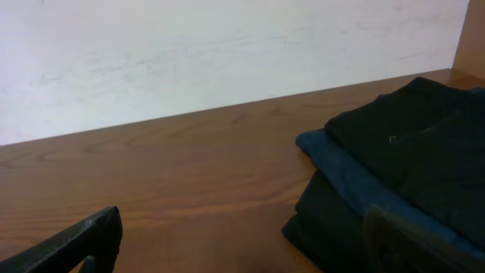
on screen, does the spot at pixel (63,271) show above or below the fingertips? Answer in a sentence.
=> In the photo, the spot at pixel (63,271) is below the fingertips.
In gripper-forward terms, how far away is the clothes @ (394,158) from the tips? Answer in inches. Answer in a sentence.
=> Depth-wise, along the approach, the clothes @ (394,158) lies in front of the fingers by 7.5 inches.
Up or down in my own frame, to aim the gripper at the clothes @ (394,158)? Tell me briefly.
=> Shift down.
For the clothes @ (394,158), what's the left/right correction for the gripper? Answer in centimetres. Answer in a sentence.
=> Taken left-right from the claw, the clothes @ (394,158) is located 18.8 centimetres right.
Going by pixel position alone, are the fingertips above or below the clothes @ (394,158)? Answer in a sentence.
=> The fingertips appear below the clothes @ (394,158) in the picture.
